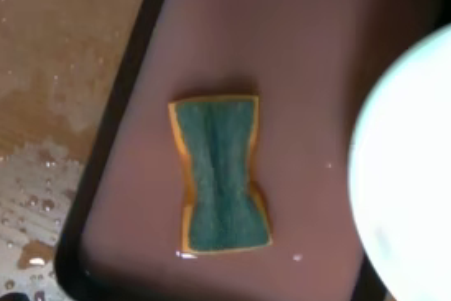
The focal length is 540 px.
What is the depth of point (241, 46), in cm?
34.0
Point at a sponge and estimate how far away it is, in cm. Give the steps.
Pixel: (214, 119)
Edges: (213, 97), (227, 250)
Size in pixels = √((227 − 213)² + (250 − 97)²) = 154 px
Real size ≈ 8.9 cm
Distance = focal length × real size ÷ size in pixels = 540 × 8.9 ÷ 154 = 31.2 cm
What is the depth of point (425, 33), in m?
0.359
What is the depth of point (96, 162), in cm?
32.1
